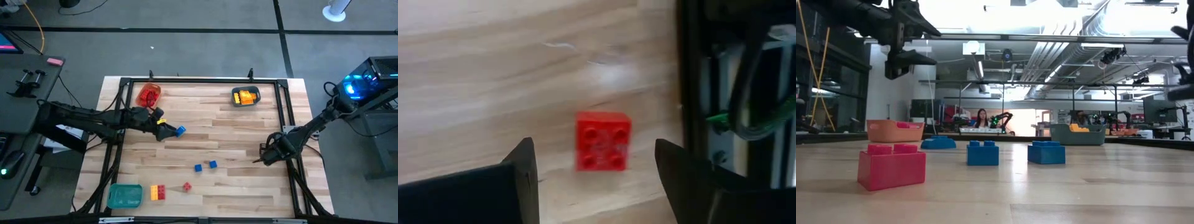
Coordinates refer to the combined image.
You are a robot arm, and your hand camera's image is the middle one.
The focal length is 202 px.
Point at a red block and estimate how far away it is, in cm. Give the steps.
Position in the image: (603, 140)
Edges: (575, 140), (629, 140)
Apparent size = 629 - 575 = 54 px
Physical size ≈ 3.1 cm
Distance = focal length * physical size / apparent size = 202 * 3.1 / 54 = 11.6 cm
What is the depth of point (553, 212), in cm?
14.9
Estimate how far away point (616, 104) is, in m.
0.137
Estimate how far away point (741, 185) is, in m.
0.059
